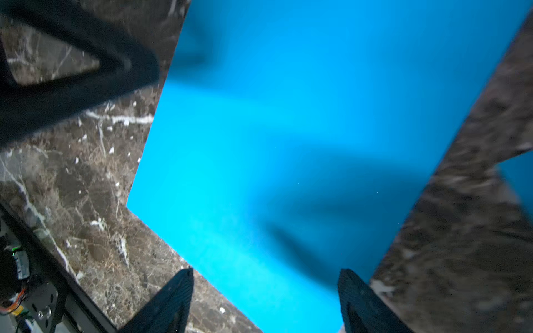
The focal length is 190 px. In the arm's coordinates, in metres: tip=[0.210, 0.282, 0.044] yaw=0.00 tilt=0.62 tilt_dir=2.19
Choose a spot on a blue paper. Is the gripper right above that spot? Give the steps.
Blue paper: at (317, 100)
Going straight down, the gripper lands at: (280, 256)
Offset right in the image: about 0.023 m
Offset up in the image: about 0.090 m
Image right, in the arm's axes = (cos(yaw), sin(yaw)) = (cos(0.00), sin(0.00)) = (1.000, 0.000)
Image up, in the arm's axes = (-sin(yaw), cos(yaw)) = (0.000, 1.000)
Move = offset right * image right + offset up * image up = 0.023 * (1.000, 0.000) + 0.090 * (0.000, 1.000) = (0.023, 0.090) m
Goal = tip + move = (0.210, 0.282) + (0.023, 0.090) = (0.233, 0.372) m
Distance to move = sqrt(0.023^2 + 0.090^2) = 0.093 m
Lined up (within 0.02 m)? 0.093 >= 0.02, so no
